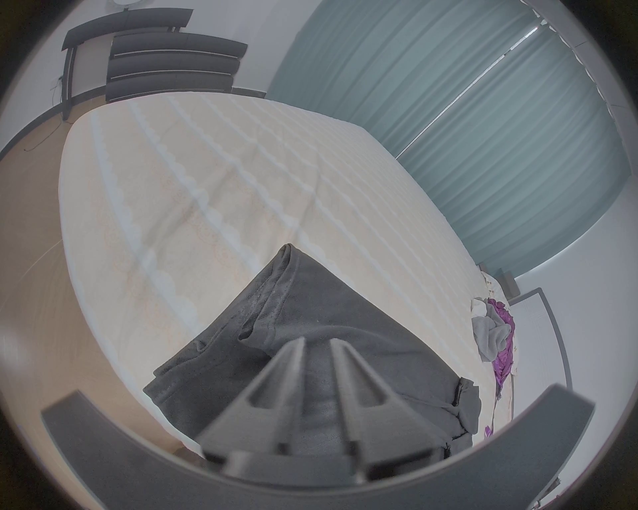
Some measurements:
| real distance the surface at column 248, row 272 to the surface at column 224, row 149 | 20.2 cm |
| real distance the surface at column 176, row 328 to the surface at column 279, row 166 | 26.9 cm |
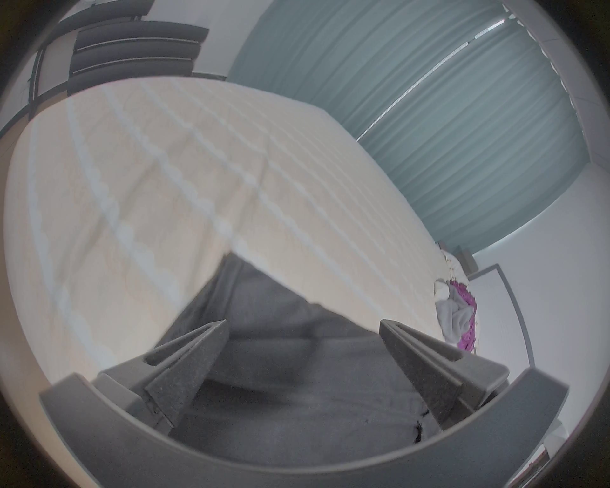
| real distance the surface at column 247, row 141 to the surface at column 159, row 174 | 17.1 cm |
| real distance the surface at column 228, row 226 to the surface at column 178, row 181 | 7.7 cm |
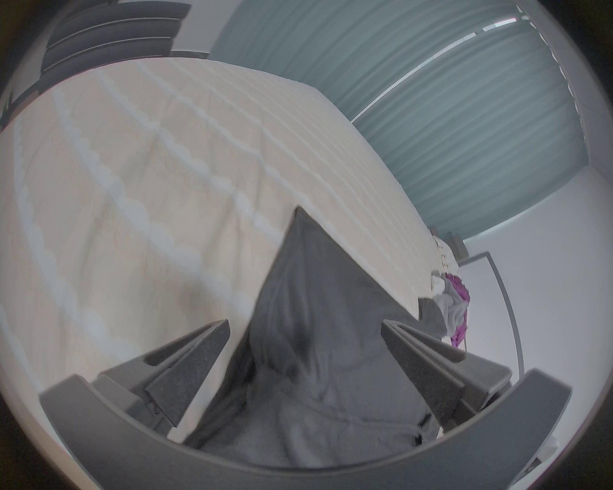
| real distance the surface at column 215, row 387 to the surface at column 428, row 196 | 184.5 cm |
| real distance the surface at column 278, row 143 to the surface at column 288, row 260 | 20.4 cm |
